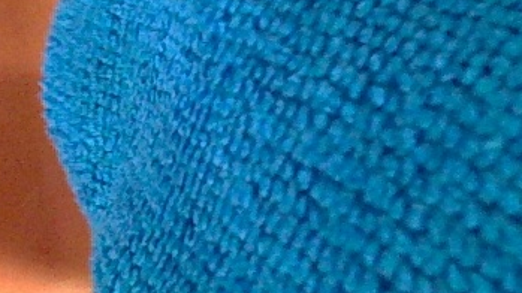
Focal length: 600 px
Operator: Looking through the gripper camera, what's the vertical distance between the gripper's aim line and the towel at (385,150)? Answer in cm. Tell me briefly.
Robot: Just 3.8 cm up.
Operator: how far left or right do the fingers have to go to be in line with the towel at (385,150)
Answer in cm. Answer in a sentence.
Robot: I'd say 0.8 cm right.
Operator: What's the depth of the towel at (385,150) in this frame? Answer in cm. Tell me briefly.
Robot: Estimated at 6.2 cm.
